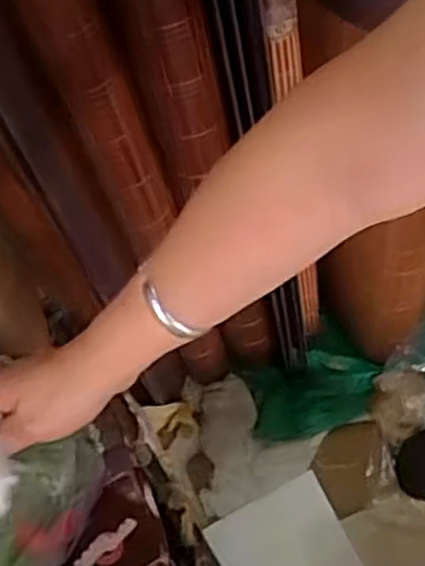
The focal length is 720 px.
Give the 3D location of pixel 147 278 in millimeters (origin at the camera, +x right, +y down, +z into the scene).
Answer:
(-37, -4, 439)

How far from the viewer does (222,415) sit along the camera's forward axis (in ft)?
3.76

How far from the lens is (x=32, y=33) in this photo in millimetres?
546

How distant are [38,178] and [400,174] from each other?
1.277 ft

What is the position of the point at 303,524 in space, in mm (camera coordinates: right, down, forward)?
(134, 343, 1088)

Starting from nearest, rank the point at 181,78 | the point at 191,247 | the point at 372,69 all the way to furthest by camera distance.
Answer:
the point at 372,69 → the point at 191,247 → the point at 181,78

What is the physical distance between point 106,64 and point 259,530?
736 mm

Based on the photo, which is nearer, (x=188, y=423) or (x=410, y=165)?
(x=410, y=165)

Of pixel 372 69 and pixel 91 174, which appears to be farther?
pixel 91 174

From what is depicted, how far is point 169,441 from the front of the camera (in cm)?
113.3

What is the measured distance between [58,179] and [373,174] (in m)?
0.39

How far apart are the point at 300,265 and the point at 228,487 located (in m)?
0.76

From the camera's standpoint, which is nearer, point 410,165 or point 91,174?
point 410,165

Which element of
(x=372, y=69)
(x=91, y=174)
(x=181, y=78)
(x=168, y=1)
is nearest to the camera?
(x=372, y=69)

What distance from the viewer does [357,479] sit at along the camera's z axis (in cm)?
111.1

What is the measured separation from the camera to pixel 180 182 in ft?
2.41

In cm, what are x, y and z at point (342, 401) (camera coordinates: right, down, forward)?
(20.6, 18.5, 116.0)

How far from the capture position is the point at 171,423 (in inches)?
44.80

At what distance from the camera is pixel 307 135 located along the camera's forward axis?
0.33 metres

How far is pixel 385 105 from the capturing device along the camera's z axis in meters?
0.30

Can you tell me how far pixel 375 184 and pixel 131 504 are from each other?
0.46 metres

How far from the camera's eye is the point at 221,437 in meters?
1.13

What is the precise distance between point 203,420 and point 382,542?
0.31m
